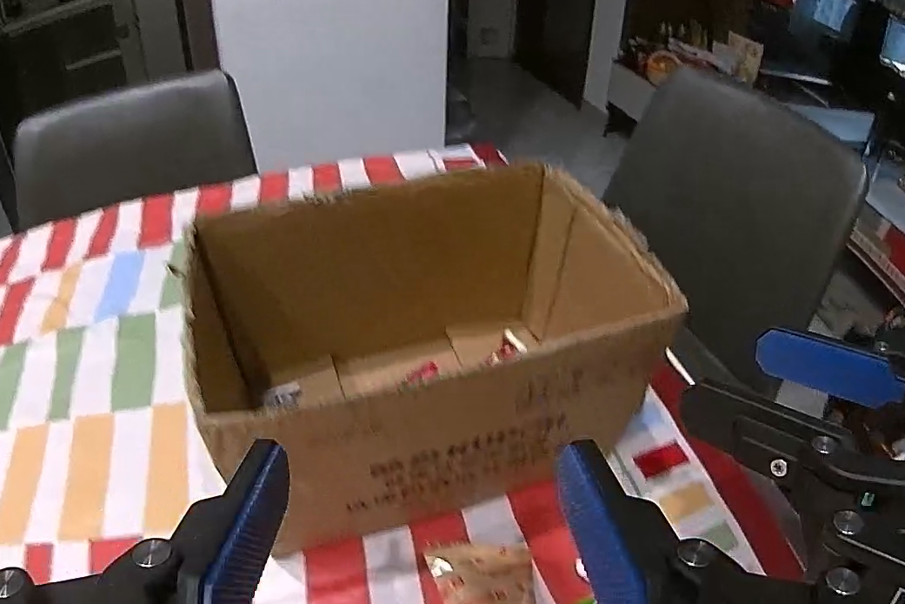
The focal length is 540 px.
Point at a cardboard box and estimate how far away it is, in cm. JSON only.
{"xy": [330, 299], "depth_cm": 35.5}
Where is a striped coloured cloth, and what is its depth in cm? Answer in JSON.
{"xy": [6, 410], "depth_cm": 35.8}
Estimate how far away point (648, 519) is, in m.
0.09
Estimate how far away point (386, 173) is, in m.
0.63
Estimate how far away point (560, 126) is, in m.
2.52
